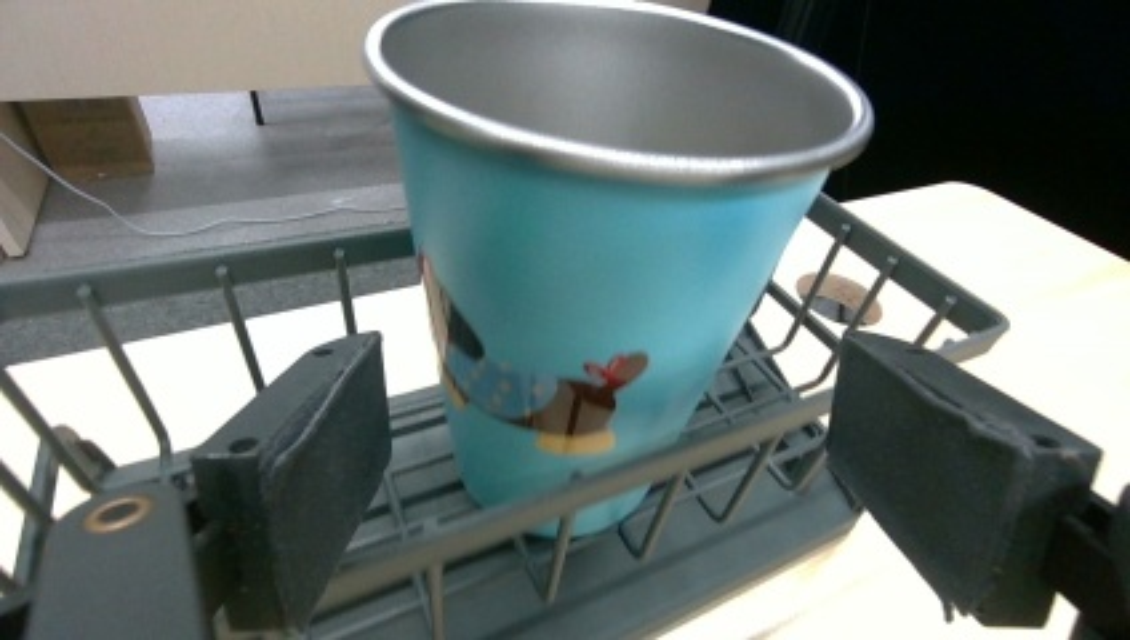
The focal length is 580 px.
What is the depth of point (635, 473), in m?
0.107
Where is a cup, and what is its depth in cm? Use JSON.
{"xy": [624, 137], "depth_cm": 14.4}
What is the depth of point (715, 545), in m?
0.189
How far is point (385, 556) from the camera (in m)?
0.080
